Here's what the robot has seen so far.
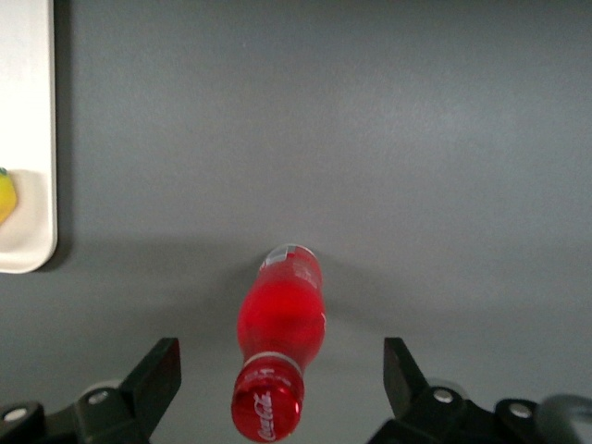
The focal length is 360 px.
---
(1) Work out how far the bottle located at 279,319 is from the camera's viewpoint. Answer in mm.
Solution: 174
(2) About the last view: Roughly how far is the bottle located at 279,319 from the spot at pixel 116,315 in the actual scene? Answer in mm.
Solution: 207
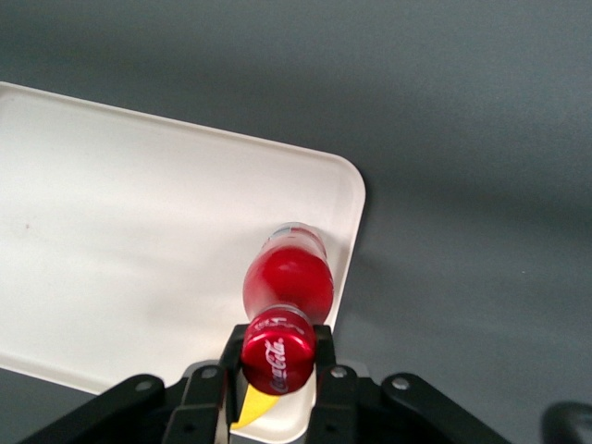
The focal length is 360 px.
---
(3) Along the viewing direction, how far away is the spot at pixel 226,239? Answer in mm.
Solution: 319
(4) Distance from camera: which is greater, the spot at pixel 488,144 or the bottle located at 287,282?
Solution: spot at pixel 488,144
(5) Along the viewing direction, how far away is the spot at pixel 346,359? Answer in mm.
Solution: 316
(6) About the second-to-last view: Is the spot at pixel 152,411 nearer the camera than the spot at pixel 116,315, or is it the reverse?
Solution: spot at pixel 152,411
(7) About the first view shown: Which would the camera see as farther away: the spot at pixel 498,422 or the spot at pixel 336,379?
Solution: spot at pixel 336,379
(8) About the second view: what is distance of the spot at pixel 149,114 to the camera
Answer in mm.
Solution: 319
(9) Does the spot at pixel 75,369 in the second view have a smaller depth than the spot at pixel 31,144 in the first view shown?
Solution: nope
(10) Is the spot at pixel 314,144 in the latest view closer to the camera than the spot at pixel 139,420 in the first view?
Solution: nope
